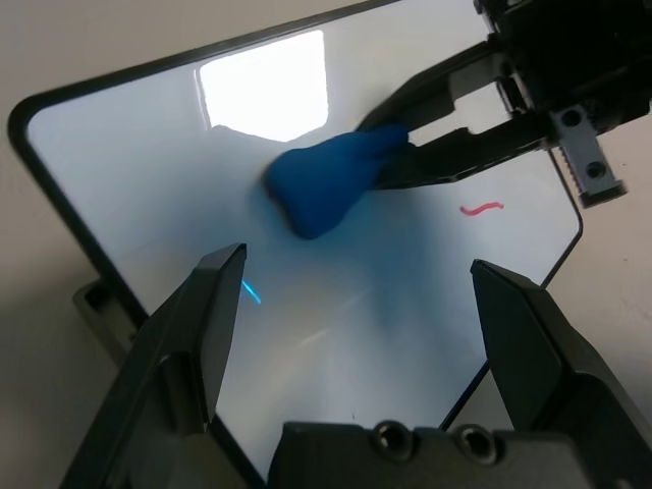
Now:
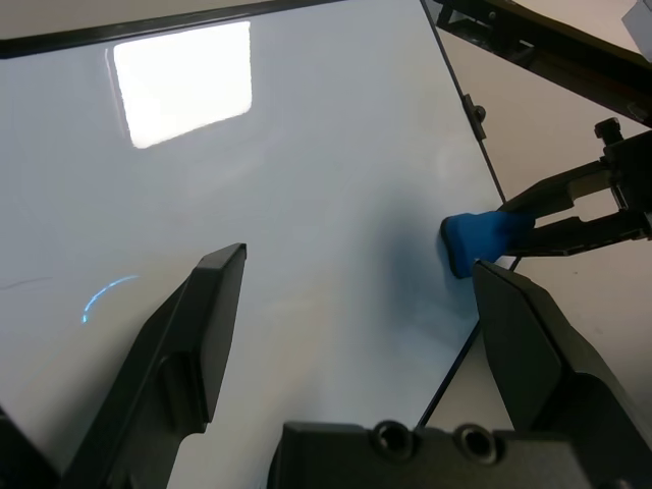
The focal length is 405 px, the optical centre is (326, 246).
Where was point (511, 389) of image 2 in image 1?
on the gripper
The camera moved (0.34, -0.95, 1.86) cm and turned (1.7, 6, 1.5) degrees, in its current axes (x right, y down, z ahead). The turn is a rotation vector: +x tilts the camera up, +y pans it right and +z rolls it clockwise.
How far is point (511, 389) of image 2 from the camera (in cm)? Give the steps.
Same point in image 1: it moves with the camera, so can't triangulate
Estimated depth ≈ 9.7 cm
